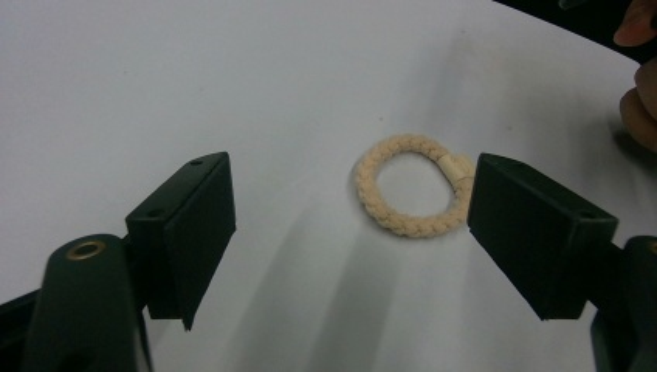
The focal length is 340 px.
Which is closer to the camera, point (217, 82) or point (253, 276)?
point (253, 276)

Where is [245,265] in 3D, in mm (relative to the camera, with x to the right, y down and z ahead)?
(-31, 31, 128)

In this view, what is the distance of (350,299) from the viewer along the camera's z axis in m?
0.127

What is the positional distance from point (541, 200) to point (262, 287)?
94mm

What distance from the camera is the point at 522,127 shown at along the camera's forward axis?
0.193m

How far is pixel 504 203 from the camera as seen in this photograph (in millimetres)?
85

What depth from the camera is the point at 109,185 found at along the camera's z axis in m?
0.139

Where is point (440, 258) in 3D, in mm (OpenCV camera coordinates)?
(48, 31, 141)

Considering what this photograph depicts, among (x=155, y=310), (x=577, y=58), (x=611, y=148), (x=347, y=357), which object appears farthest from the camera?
(x=577, y=58)

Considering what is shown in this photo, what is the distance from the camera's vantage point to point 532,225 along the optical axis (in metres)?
0.076

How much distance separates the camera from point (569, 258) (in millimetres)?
68

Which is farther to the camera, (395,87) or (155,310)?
(395,87)

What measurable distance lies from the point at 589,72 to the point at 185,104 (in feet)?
0.881

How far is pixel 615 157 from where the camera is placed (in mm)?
190

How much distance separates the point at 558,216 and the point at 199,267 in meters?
0.080

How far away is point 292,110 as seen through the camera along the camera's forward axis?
6.96 inches

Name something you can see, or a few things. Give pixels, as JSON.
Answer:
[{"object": "tie", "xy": [403, 225]}]

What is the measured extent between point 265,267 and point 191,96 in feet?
0.329
